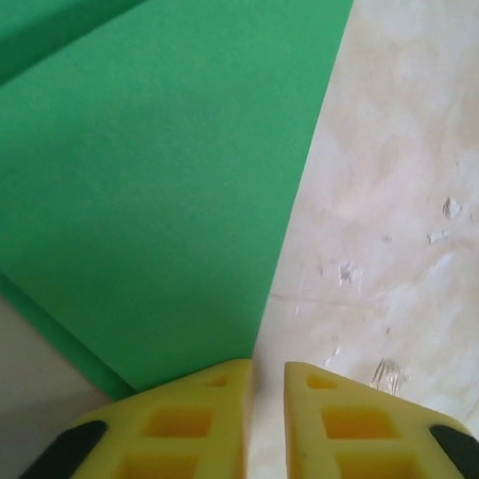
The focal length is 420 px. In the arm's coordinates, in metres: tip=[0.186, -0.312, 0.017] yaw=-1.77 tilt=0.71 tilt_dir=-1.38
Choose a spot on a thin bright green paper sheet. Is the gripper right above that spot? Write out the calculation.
Thin bright green paper sheet: pixel (118, 186)
Going straight down, the gripper lands at: (257, 371)
Gap right in the picture ≈ -0.030 m
Gap up in the picture ≈ 0.045 m
Picture right, in the arm's axes = (cos(yaw), sin(yaw)) = (cos(-1.77), sin(-1.77)) = (-0.198, -0.980)
Picture up, in the arm's axes = (-sin(yaw), cos(yaw)) = (0.980, -0.198)
Move = gap right × picture right + gap up × picture up = -0.030 × (-0.198, -0.980) + 0.045 × (0.980, -0.198) = (0.050, 0.020) m
Target = tip + move = (0.186, -0.312) + (0.050, 0.020) = (0.236, -0.292) m
Distance to move = √(0.050² + 0.020²) = 0.054 m
Lined up (within 0.02 m)? 0.054 ≥ 0.02, so no
